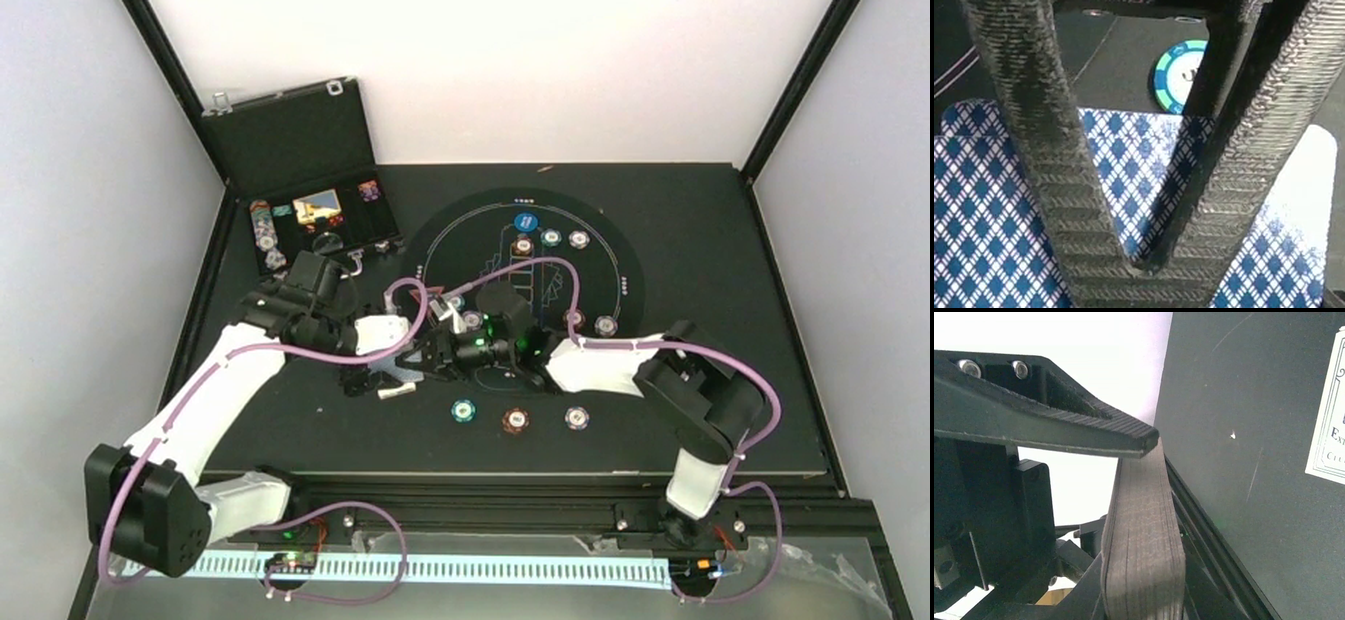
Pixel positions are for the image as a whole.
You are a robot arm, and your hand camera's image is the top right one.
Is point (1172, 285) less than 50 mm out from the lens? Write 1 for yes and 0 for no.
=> 0
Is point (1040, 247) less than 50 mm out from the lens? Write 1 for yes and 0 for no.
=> 0
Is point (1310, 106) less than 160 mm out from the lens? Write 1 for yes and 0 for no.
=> 1
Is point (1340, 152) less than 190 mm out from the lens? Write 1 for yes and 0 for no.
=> 0
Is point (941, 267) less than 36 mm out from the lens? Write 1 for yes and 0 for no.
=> 0
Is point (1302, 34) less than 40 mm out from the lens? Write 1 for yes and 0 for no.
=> 0
